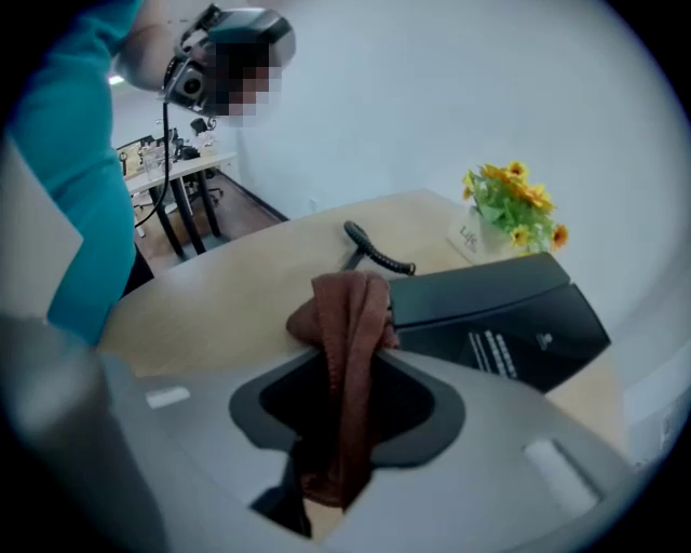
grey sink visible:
No
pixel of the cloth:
348,324
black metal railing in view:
No
